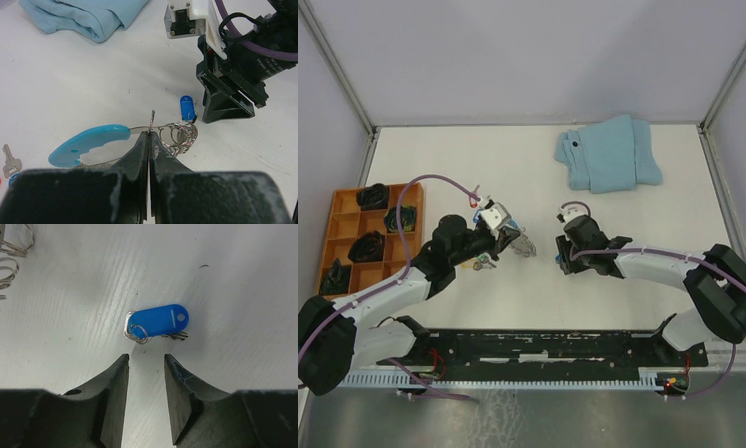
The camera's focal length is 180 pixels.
The range from the camera to pixel (x=170, y=388) is 10.8 centimeters.
Taking depth into account, the blue-tagged key at (x=160, y=321) and pixel (x=1, y=351) are 16.2 centimeters apart.
From the lens, pixel (x=7, y=341) is about 17.4 centimeters away.
The blue-tagged key at (x=160, y=321) lies at roughly 13.9 centimeters from the camera.
Pixel (x=272, y=331) is at a depth of 13.4 centimeters.
Judging by eye, pixel (x=249, y=332) is 13.6 centimeters from the camera.
The distance between the lens and pixel (x=204, y=284) is 13.2 centimeters.
Of the two, pixel (x=1, y=351) and pixel (x=288, y=299), the one nearest the camera is pixel (x=288, y=299).
